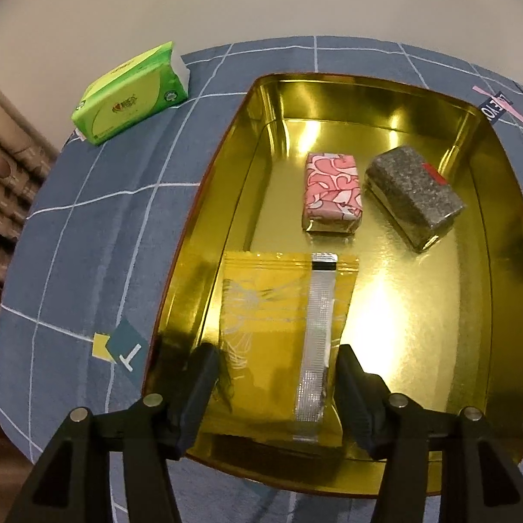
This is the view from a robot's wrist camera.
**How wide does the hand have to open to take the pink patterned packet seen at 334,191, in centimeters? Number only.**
3.2

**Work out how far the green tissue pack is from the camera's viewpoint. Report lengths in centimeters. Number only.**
20.0

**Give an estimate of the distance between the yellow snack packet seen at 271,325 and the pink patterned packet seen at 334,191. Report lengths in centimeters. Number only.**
7.9

